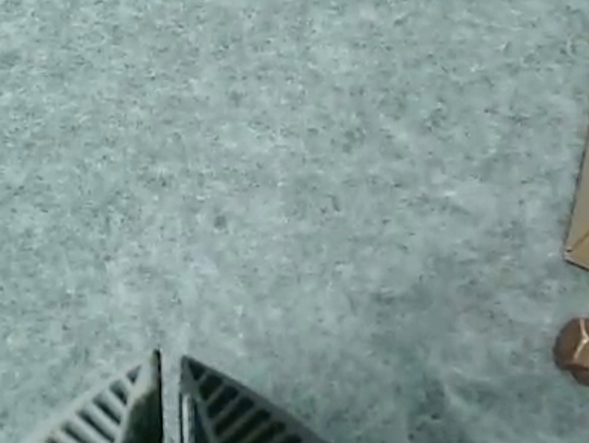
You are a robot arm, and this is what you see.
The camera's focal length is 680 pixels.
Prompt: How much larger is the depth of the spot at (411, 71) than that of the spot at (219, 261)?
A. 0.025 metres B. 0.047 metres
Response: B

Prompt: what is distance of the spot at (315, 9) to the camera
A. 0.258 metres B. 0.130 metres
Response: A

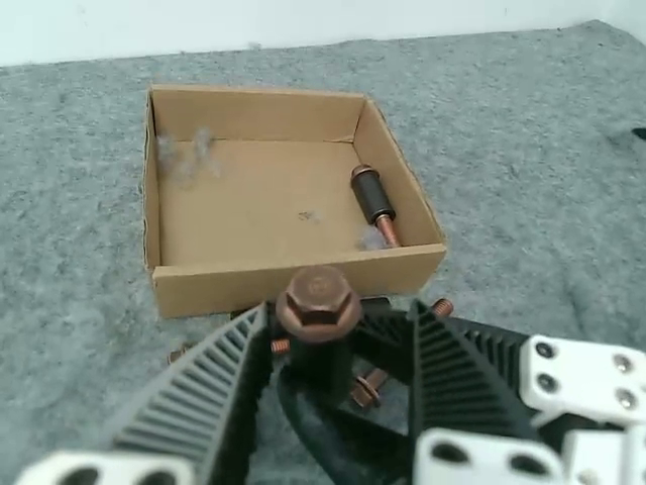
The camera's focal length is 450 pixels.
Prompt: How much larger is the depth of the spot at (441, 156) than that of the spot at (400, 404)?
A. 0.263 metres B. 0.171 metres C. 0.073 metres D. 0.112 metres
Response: B

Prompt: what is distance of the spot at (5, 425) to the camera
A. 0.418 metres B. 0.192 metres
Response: B

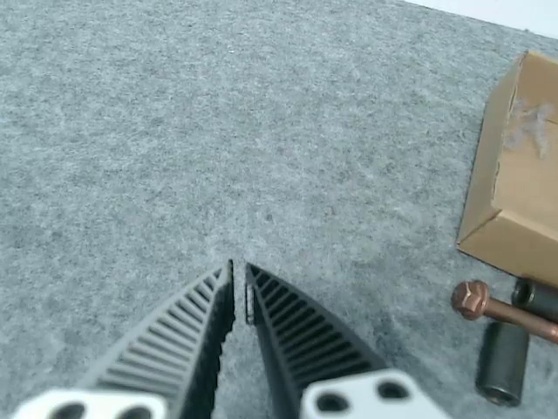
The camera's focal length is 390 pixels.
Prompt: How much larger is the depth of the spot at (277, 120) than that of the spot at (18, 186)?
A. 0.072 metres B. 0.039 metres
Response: B

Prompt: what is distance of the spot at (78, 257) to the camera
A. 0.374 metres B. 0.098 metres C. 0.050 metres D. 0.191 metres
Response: D

